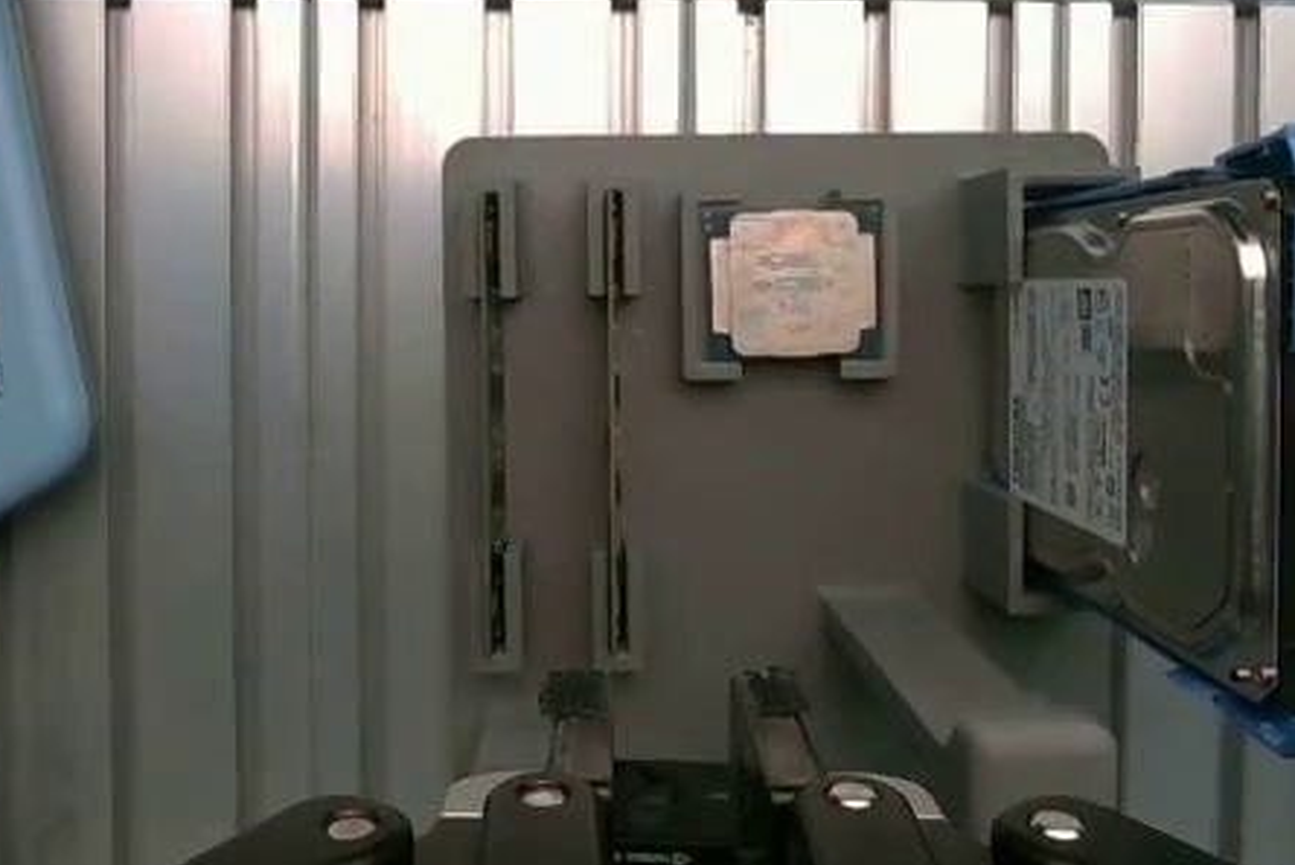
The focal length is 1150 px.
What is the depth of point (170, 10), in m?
0.359
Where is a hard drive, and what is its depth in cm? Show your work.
Location: (1194, 438)
Endpoints: (1185, 665), (1200, 176)
Size in the image = sqrt((1200 - 1185)^2 + (665 - 176)^2) = 489 px
True size: about 10.3 cm
Distance = focal length * true size / size in the image = 1150 * 10.3 / 489 = 24.2 cm
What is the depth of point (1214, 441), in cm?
22.6
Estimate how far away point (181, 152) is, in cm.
36.0
